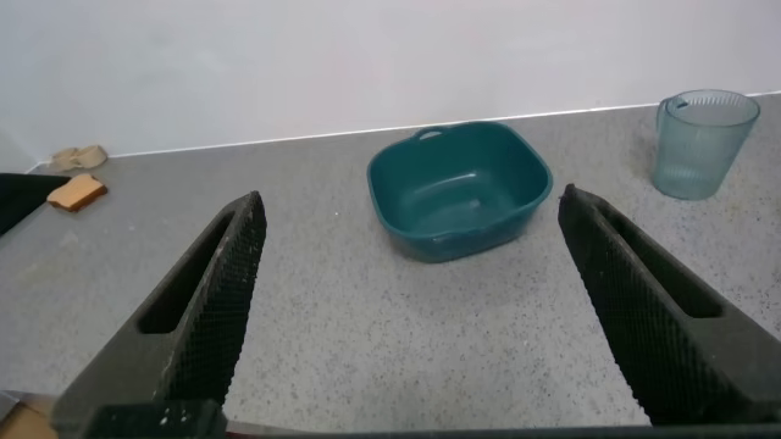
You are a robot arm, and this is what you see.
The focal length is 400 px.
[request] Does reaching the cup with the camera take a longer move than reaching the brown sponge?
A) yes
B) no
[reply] B
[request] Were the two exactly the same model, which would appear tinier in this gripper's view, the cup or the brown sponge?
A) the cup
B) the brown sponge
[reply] B
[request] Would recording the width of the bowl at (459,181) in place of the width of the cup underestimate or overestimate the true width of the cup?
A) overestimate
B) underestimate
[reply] A
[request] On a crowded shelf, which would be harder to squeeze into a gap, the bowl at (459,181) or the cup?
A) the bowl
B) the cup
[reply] A
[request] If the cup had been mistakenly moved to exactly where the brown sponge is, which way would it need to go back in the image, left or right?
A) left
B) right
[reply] B
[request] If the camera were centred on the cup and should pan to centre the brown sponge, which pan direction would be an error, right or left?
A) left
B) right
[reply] B
